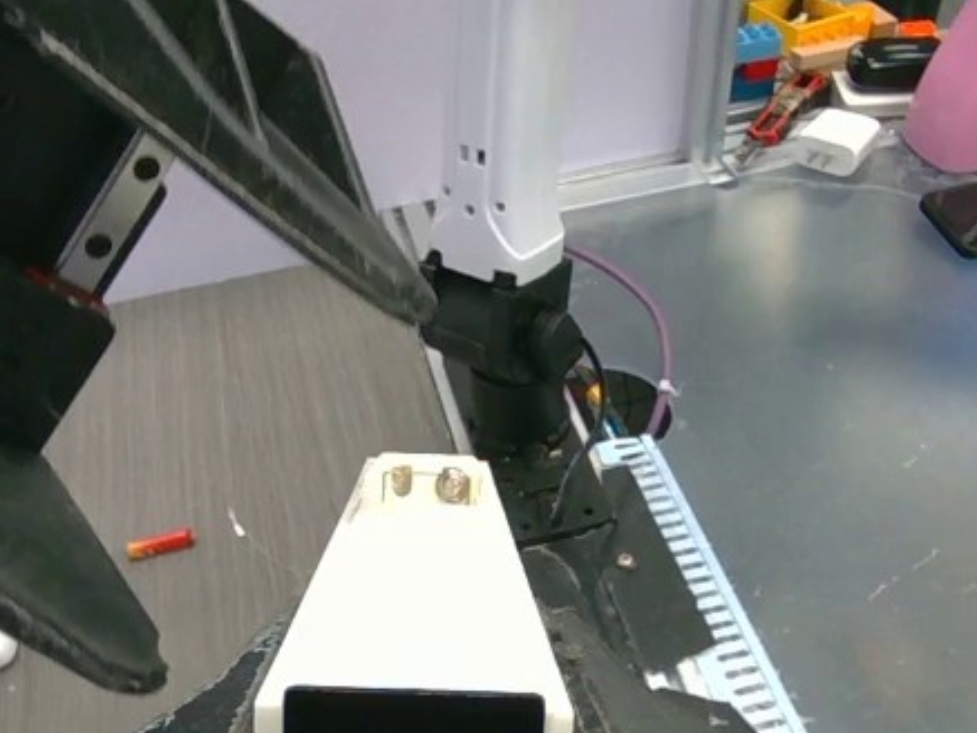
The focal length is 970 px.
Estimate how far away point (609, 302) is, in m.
0.752
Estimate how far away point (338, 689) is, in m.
0.090
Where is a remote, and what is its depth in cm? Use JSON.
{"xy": [419, 635], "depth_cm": 10.6}
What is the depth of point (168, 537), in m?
0.622
